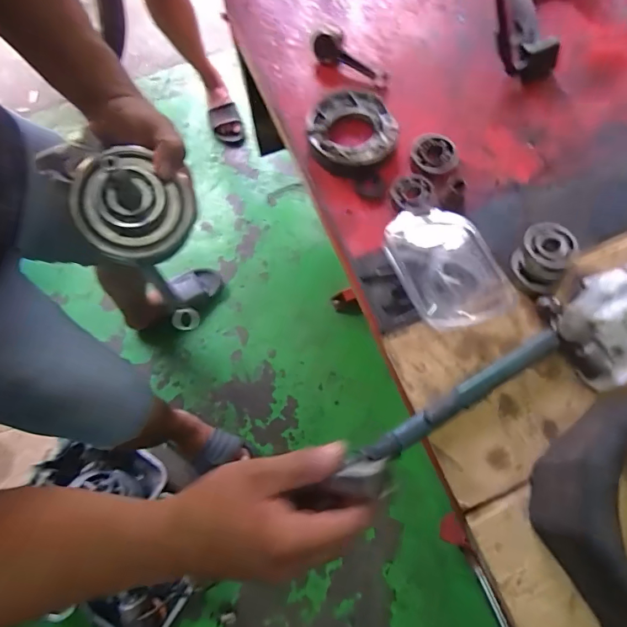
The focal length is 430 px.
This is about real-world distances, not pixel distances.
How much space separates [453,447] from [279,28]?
0.663m

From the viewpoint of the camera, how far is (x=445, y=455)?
441 millimetres

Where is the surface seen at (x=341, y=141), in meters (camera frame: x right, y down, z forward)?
(0.038, -0.229, 0.576)

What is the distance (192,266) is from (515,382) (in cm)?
102.2

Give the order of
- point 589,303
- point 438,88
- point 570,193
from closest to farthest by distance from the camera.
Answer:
1. point 589,303
2. point 570,193
3. point 438,88

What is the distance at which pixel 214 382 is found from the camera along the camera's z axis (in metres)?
1.175

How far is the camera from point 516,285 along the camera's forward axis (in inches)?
20.03

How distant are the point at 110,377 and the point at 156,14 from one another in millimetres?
1078

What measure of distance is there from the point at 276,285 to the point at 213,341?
0.244 metres

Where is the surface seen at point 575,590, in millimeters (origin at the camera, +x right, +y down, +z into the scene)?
(247, 261, 408)

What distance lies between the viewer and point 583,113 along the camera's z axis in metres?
0.604

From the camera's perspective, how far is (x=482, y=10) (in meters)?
0.659

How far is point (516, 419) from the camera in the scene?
18.19 inches

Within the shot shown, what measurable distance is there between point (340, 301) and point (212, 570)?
37.77 inches

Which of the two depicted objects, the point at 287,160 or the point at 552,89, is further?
the point at 287,160

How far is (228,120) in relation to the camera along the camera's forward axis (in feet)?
4.719

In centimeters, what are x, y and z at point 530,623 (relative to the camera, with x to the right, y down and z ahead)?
(19.8, 28.2, 39.4)

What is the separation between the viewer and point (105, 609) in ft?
3.208

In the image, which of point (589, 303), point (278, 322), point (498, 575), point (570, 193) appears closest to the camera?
point (498, 575)

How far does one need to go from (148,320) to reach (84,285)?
0.893ft

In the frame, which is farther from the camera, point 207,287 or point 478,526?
point 207,287

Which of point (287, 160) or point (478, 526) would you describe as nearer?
point (478, 526)

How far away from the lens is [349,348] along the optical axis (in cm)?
117.5
